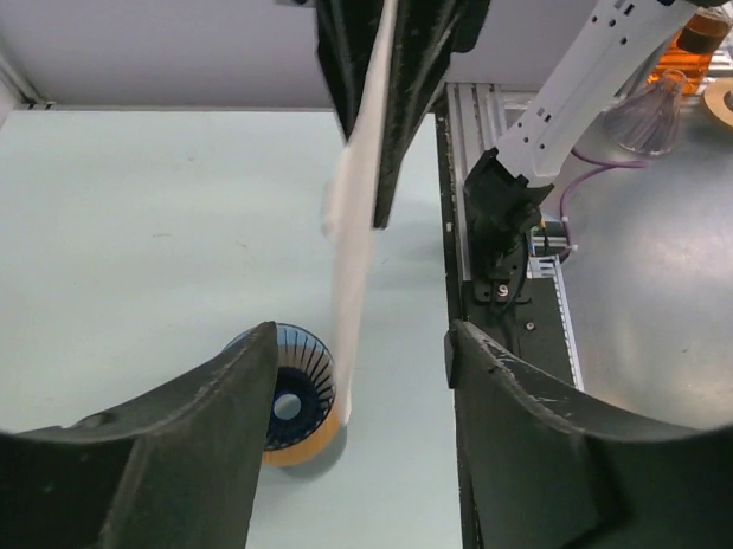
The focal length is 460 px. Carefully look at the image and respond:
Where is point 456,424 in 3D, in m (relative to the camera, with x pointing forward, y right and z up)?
(0.516, 0.101, -0.168)

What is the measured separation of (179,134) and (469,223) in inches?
18.80

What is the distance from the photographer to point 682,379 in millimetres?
535

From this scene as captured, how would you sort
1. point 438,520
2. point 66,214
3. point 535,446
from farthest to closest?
point 66,214 > point 438,520 > point 535,446

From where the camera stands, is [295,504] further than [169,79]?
No

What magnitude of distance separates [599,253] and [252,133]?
0.55 meters

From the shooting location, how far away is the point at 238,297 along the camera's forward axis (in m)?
0.59

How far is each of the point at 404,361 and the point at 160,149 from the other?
503 millimetres

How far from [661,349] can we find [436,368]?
27.5 centimetres

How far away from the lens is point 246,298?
595mm

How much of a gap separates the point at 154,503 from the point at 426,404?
485mm

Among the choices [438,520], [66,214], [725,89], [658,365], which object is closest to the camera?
[438,520]

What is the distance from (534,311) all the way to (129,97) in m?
0.77

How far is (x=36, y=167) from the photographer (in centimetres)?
70.7

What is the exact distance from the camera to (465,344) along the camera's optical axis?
0.431ft

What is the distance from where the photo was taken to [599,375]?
0.54m

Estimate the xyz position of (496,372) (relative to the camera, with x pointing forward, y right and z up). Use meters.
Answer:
(0.101, 0.029, -0.021)

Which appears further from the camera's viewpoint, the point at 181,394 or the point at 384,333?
the point at 384,333

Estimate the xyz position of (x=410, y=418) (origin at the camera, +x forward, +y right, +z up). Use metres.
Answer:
(0.519, 0.049, -0.162)

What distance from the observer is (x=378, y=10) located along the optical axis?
124 mm

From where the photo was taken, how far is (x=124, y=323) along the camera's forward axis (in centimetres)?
57.9

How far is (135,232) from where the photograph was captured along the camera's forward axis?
647mm

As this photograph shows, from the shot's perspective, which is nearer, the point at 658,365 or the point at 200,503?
the point at 200,503
